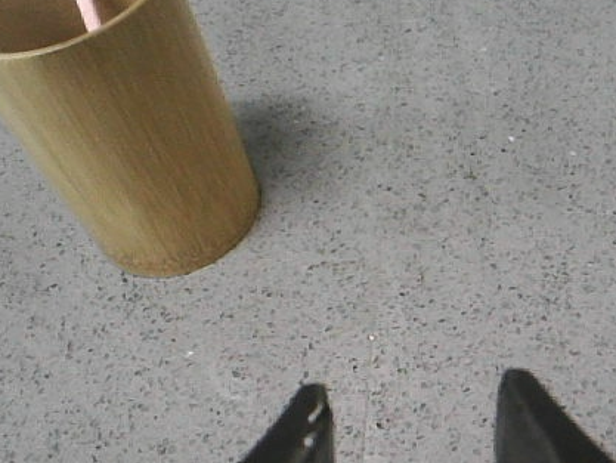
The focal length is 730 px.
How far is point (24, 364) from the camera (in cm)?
31.5
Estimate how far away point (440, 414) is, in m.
0.284
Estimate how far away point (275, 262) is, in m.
0.336
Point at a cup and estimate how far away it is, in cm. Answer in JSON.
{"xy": [115, 108], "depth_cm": 25.6}
